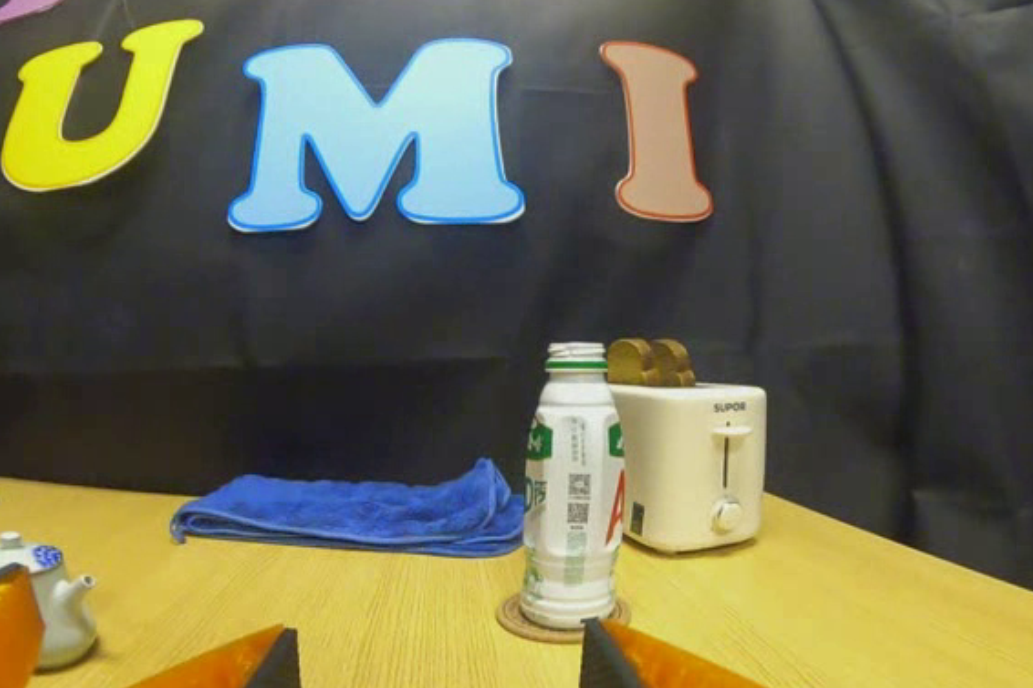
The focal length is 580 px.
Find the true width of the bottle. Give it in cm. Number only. 5.9
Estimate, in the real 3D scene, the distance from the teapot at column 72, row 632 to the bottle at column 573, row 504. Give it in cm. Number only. 31.1
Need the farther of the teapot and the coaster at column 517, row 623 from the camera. coaster
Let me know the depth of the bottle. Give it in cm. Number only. 33.3
